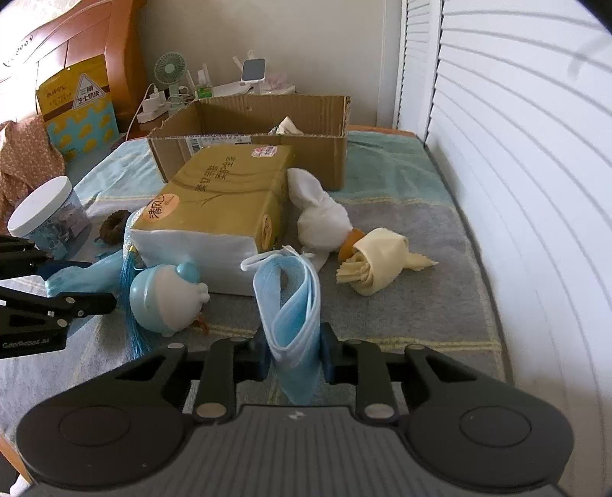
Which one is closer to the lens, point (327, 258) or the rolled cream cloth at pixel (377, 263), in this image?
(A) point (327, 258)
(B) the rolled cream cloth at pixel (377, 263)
(B)

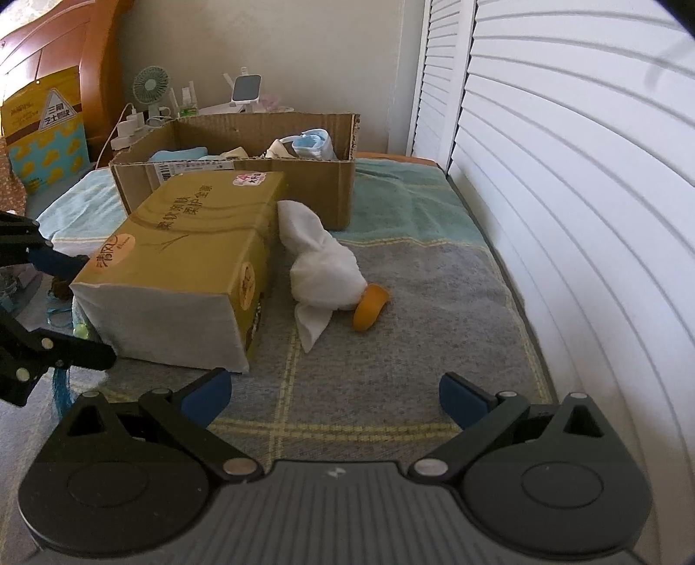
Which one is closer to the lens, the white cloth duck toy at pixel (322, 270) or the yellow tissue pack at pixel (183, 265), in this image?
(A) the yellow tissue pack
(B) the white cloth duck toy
(A)

